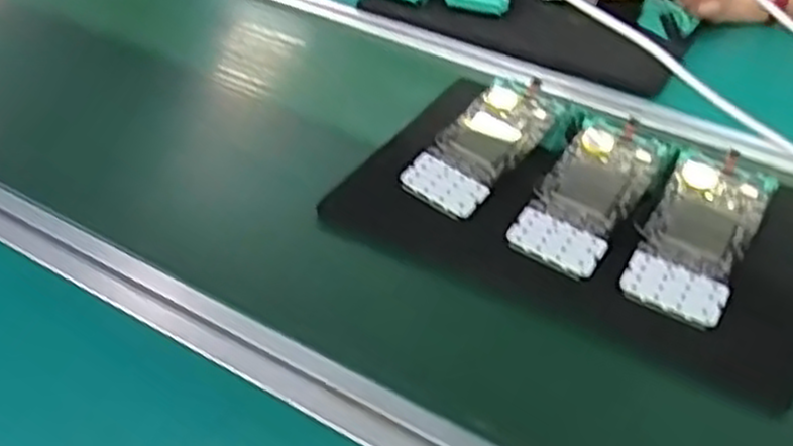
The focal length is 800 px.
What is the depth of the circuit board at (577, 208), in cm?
60.1
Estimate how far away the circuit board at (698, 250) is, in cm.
56.9
